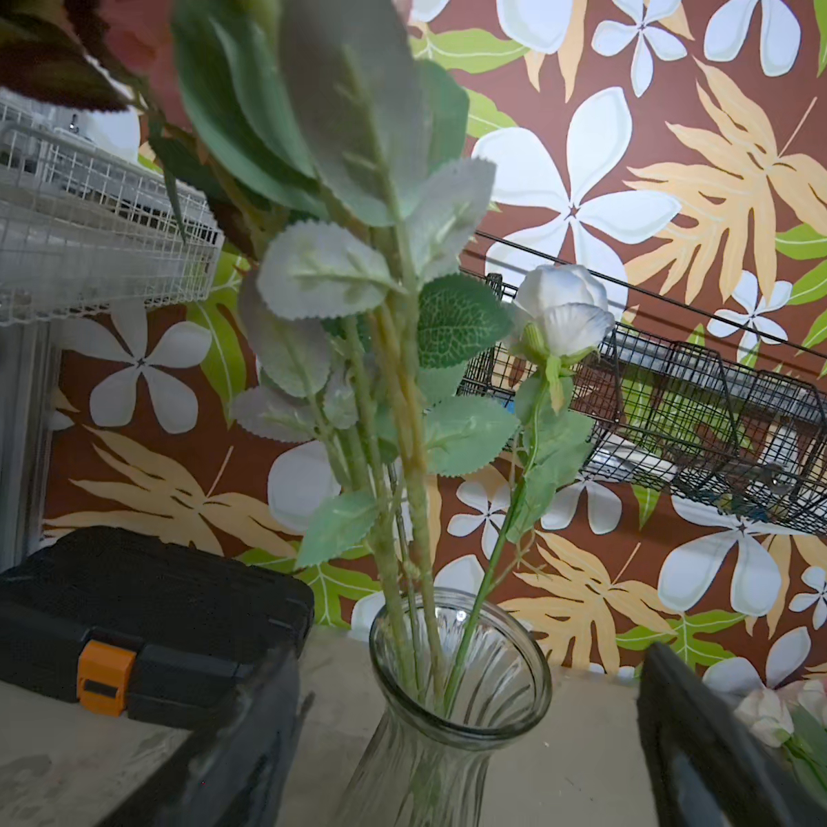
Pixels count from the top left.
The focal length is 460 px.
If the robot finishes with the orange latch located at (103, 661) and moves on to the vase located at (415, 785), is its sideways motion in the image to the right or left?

right

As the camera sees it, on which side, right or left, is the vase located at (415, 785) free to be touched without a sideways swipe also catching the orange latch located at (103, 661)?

right

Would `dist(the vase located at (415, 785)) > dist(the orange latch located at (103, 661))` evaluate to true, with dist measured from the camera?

no

